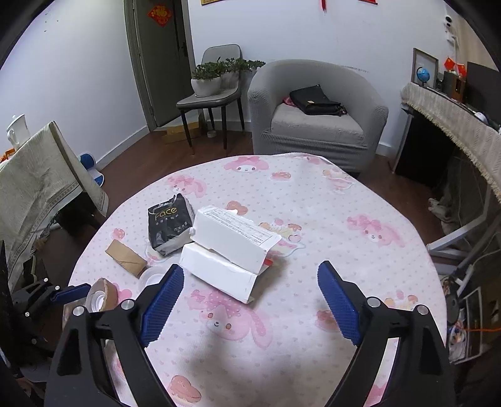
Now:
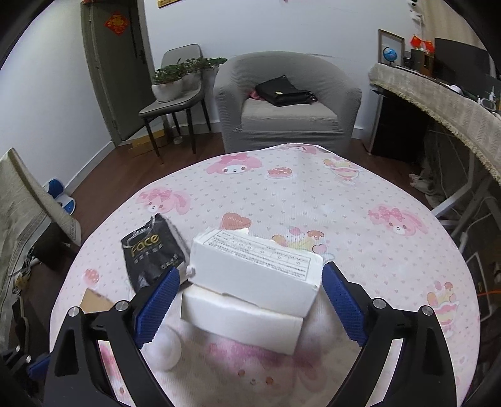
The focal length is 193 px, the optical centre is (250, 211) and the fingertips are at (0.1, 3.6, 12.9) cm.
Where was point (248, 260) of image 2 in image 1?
[228, 226]
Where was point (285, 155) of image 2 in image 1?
[289, 162]
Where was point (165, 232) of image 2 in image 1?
[182, 207]
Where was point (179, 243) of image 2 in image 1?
[191, 215]
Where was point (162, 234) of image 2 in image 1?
[180, 208]
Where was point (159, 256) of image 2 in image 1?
[174, 222]
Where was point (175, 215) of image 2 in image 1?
[192, 197]
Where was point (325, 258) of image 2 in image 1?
[297, 246]
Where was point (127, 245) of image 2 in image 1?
[153, 212]
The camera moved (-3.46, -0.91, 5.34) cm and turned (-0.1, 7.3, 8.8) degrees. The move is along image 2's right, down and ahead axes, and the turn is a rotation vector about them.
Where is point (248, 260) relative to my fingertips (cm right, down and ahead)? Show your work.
In image 1: (228, 226)
Lens distortion: small
With the camera's turn undone = (228, 226) rotated by (0.1, -7.3, -8.8) degrees = (205, 231)
Disparity in x = 205 − 248 = -43 px
Pixels from centre = 205 − 250 = -45 px
Depth = (focal length × move right − pixels from centre × move ahead) / disparity = (193 × (-3.46) − (-45) × 5.34) / (-43) = (-667.78 − (-240.3)) / (-43) = -427.48 / (-43) = 9.9 cm
Right of the camera = (x − centre x) × depth / focal length = (248 − 250) × 9.9 / 193 = -0.1 cm
Down from the camera = (y − centre y) × depth / focal length = (260 − 211) × 9.9 / 193 = 2.5 cm
From the fingertips = (right, down, depth) − fingertips = (-0.1, 2.5, 9.9) − (0.1, 3.6, 12.9) = (-0.2, -1.1, -3.0) cm
Between the fingers? maybe
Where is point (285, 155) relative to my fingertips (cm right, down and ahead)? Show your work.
In image 1: (289, 162)
Lens distortion: small
With the camera's turn undone = (289, 162) rotated by (0.1, -7.3, -8.8) degrees = (256, 159)
Disparity in x = 256 − 285 = -29 px
Pixels from centre = 256 − 250 = 6 px
Depth = (focal length × move right − pixels from centre × move ahead) / disparity = (193 × (-3.46) − 6 × 5.34) / (-29) = (-667.78 − 32.04) / (-29) = -699.82 / (-29) = 24.1 cm
Right of the camera ≈ 4.6 cm
Down from the camera ≈ -7.3 cm
From the fingertips = (right, down, depth) − fingertips = (4.6, -7.3, 24.1) − (0.1, 3.6, 12.9) = (4.5, -10.9, 11.2) cm
Between the fingers? no
